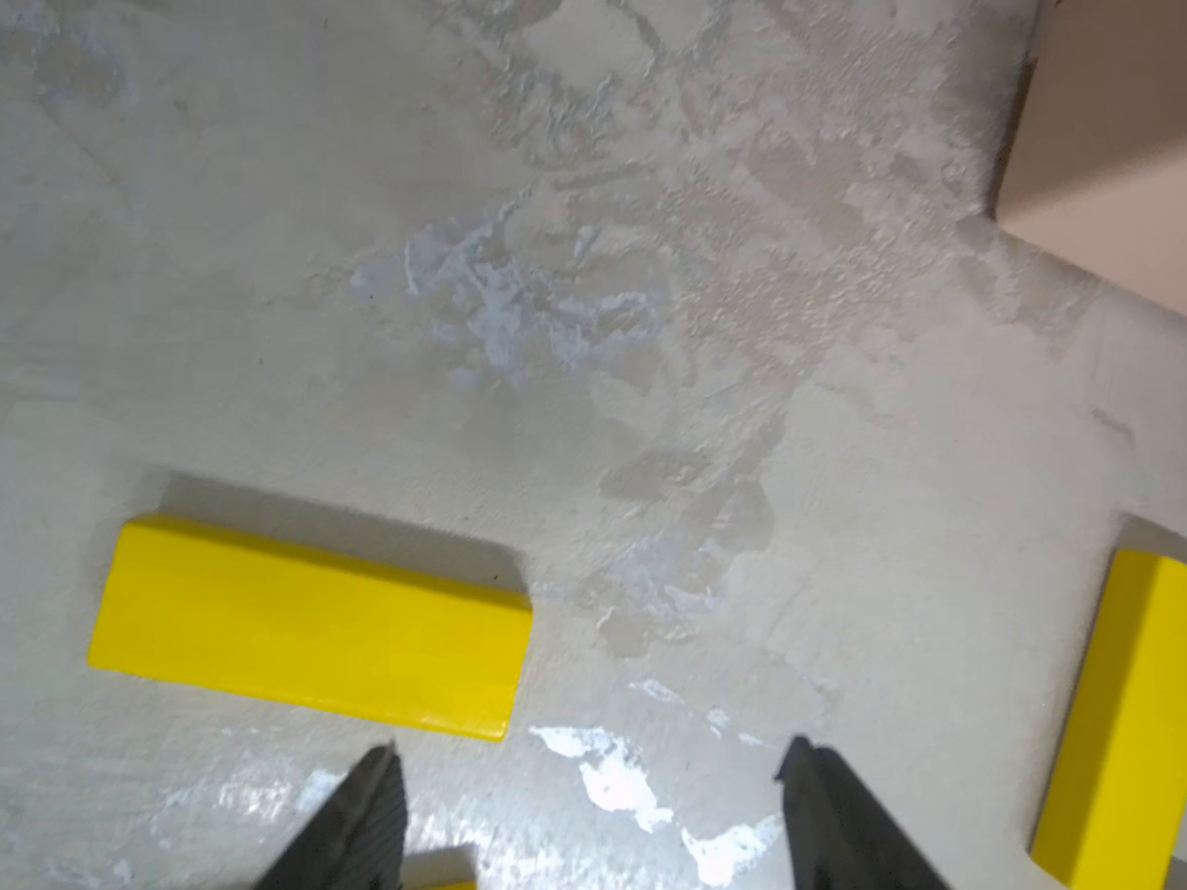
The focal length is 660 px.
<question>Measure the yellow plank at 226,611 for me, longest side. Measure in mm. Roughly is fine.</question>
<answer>Roughly 89 mm</answer>
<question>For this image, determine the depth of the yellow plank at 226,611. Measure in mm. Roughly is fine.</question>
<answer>Roughly 143 mm</answer>
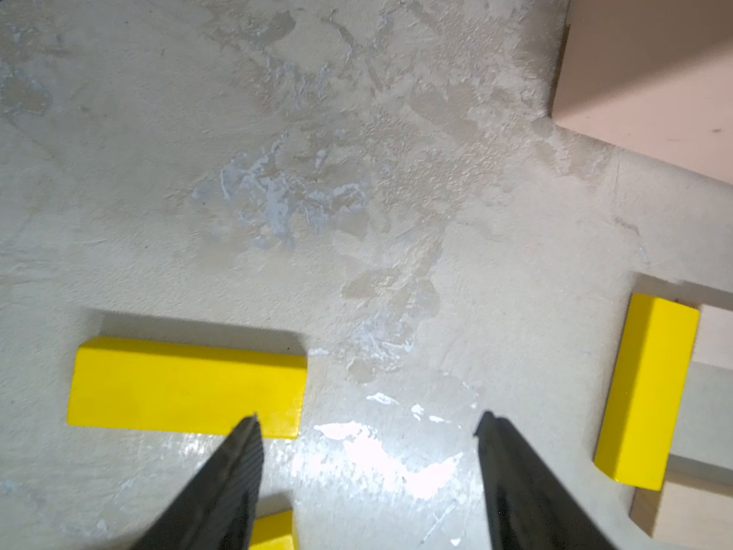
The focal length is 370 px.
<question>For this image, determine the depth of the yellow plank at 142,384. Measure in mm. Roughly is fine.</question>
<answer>Roughly 151 mm</answer>
